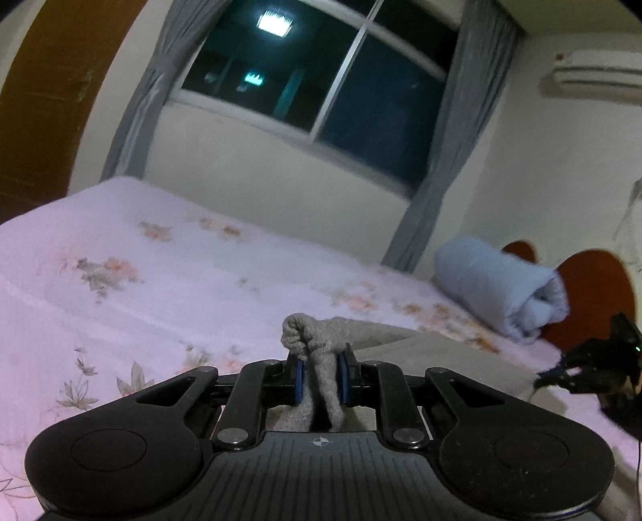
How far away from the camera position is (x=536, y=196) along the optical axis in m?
1.44

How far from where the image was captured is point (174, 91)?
1176mm

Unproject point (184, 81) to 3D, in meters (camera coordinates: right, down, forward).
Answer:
(-0.711, -1.028, 1.197)

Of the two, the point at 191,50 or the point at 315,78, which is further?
the point at 315,78

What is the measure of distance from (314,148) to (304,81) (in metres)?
0.41

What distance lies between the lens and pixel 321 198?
160.2 cm

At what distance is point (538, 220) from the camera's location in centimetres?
140.8

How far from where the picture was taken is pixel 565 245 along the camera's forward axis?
3.966 ft

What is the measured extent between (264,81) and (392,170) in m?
0.94

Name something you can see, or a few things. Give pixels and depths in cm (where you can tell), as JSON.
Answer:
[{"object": "pants", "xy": [308, 336], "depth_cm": 14.3}, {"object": "rolled blue blanket", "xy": [497, 292], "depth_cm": 101.1}, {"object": "reddish headboard", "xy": [593, 288]}]

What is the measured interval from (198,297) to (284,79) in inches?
57.95

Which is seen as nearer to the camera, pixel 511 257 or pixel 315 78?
pixel 511 257

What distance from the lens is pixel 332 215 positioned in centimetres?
165.9

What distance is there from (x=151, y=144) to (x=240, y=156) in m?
0.47

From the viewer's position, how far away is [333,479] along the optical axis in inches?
1.93

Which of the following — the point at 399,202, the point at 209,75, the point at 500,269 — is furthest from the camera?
the point at 399,202

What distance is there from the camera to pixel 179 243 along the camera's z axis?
0.58 metres

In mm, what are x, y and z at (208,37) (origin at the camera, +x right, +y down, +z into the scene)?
(-605, -1293, 1135)
